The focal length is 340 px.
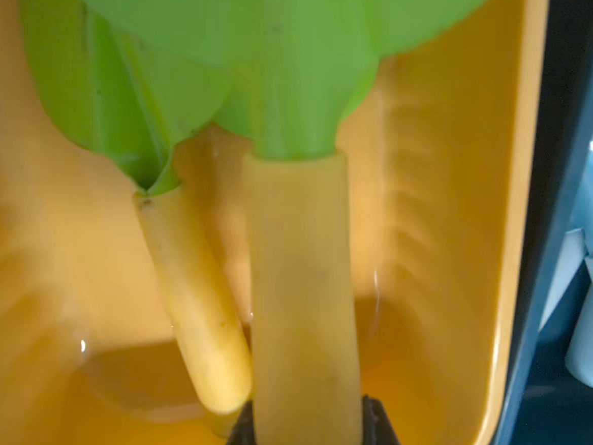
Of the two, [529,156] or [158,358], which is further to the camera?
[158,358]

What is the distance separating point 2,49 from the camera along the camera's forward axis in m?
0.11

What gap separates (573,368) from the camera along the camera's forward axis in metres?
0.18

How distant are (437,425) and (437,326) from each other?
3.4 cm

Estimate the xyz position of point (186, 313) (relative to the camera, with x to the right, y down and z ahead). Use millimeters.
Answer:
(-38, 30, 122)

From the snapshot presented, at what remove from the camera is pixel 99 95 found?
0.328 feet

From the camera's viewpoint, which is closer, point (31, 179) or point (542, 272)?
point (542, 272)

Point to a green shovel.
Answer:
[292, 26]

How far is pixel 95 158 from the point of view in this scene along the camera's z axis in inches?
4.98

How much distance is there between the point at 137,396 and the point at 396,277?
0.12 metres

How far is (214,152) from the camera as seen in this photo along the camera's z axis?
128mm

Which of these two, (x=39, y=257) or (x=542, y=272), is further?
(x=39, y=257)

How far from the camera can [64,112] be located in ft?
0.34

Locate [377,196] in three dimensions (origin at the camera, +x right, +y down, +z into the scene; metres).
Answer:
(0.035, -0.010, 0.145)

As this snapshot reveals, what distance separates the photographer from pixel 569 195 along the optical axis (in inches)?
3.43

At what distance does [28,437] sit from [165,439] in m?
0.05

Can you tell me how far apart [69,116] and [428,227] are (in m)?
0.12

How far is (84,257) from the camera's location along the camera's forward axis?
0.14 metres
